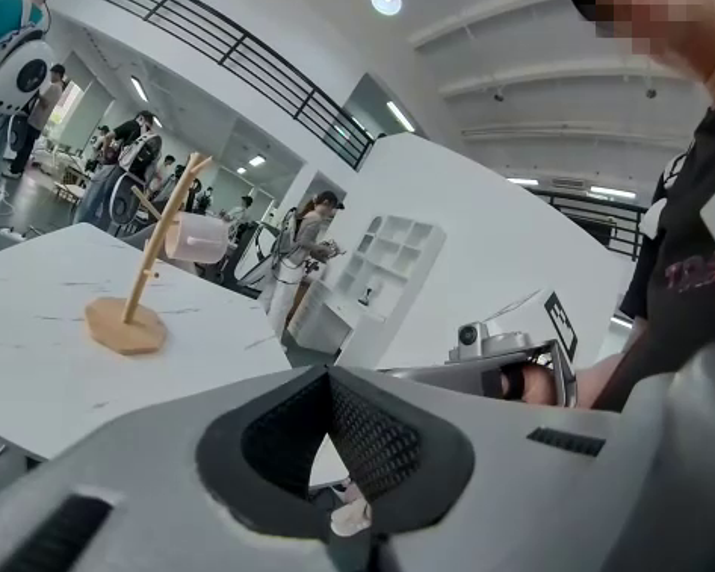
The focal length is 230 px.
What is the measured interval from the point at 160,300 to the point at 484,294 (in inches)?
86.34

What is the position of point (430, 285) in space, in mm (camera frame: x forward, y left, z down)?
(2292, -730, 0)

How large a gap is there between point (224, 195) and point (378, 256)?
3.658m

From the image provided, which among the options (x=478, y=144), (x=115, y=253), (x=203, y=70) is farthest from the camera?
(x=478, y=144)

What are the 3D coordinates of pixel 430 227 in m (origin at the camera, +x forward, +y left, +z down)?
(2.330, -0.773, -0.598)

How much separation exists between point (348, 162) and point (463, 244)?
9.350ft

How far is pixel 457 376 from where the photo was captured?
0.121m

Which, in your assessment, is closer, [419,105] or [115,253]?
[115,253]

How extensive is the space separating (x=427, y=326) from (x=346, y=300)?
913mm

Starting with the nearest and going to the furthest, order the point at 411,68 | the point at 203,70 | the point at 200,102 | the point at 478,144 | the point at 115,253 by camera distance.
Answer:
the point at 115,253, the point at 203,70, the point at 200,102, the point at 411,68, the point at 478,144

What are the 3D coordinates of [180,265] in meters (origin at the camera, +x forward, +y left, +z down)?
(0.970, 0.906, -0.083)

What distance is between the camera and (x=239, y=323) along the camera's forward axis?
0.614 metres

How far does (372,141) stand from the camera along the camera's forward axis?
12.741ft

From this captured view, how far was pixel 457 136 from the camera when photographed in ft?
16.397

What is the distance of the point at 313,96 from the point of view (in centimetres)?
304.8

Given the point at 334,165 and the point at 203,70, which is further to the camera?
the point at 334,165

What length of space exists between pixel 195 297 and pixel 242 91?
3.671 meters

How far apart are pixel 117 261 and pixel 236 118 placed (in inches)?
144.78

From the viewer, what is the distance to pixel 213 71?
2.027 metres

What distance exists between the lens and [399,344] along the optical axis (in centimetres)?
227.5

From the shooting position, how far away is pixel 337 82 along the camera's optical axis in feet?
10.205

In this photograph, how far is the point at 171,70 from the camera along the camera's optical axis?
1.671 meters

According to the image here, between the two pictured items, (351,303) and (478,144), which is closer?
(351,303)
